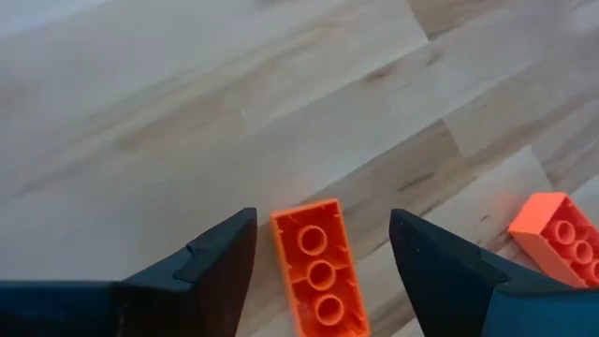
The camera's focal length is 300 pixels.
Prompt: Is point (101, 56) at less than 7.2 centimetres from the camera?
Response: No

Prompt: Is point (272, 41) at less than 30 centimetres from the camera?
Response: Yes

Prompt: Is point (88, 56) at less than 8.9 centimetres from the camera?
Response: No

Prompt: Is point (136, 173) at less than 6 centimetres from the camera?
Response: No

